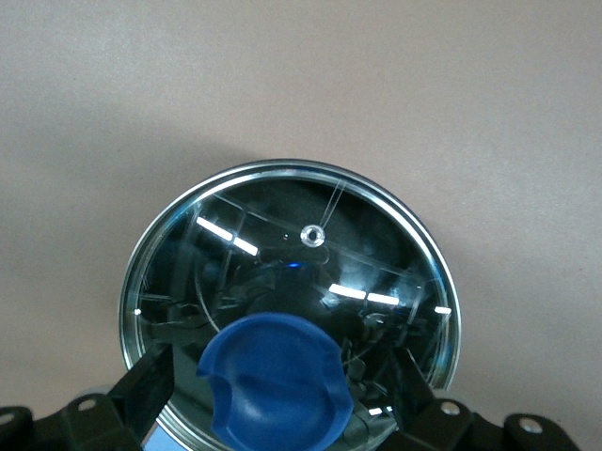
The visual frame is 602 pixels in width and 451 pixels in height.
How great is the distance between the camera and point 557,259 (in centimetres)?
25.6

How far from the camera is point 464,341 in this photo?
269mm

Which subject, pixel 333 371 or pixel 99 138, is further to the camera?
pixel 99 138

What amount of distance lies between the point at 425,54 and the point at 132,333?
245mm

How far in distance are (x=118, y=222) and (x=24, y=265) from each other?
0.274 feet

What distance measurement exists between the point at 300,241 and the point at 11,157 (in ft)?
0.74

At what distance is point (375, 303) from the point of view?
0.20 m

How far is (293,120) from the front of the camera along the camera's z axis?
0.822 feet

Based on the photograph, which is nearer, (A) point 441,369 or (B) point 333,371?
(B) point 333,371

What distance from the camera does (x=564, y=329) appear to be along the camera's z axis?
0.26 m

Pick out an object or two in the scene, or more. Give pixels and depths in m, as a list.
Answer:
- blue knob (276, 381): 0.135 m
- lid (282, 254): 0.208 m

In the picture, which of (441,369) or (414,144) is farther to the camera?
(414,144)

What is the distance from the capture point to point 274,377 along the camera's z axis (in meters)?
0.14

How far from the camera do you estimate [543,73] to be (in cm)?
23.8

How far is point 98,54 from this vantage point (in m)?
0.25

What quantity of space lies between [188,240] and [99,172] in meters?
0.12

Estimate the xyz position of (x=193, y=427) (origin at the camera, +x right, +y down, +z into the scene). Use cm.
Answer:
(-6.0, 10.7, 19.5)

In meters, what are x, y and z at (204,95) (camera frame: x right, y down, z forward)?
(-0.069, -0.093, 0.251)
